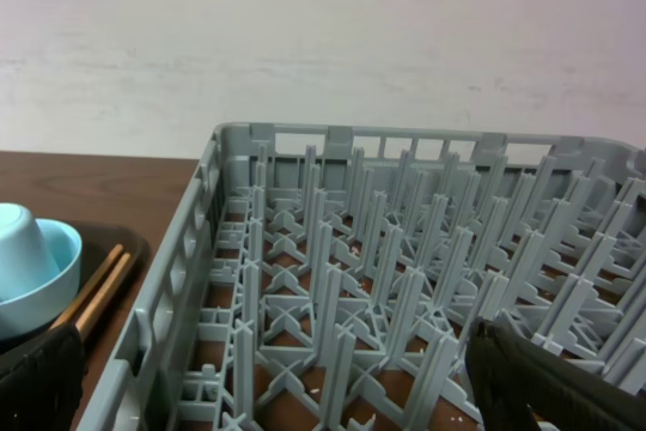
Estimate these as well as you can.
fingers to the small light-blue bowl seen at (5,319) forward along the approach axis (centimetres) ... 15.0
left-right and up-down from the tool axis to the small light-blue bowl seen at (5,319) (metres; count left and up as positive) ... +0.192, -0.115
